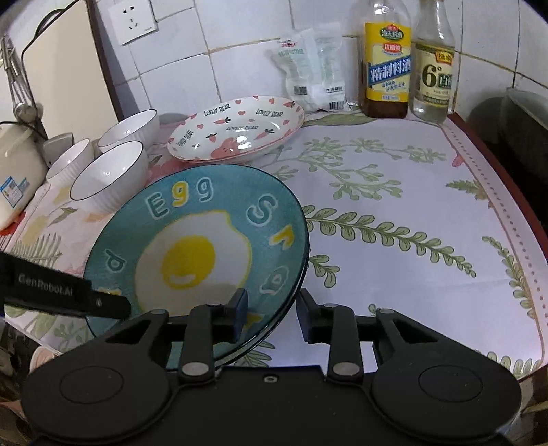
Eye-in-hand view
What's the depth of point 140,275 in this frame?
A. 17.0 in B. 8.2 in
B
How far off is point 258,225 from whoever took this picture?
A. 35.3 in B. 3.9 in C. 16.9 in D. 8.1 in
D
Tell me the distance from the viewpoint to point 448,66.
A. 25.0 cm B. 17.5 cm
A
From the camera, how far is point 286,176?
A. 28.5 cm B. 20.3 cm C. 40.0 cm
A
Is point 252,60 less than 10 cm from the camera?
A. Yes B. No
B
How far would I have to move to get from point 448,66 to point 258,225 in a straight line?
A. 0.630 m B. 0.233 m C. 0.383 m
C
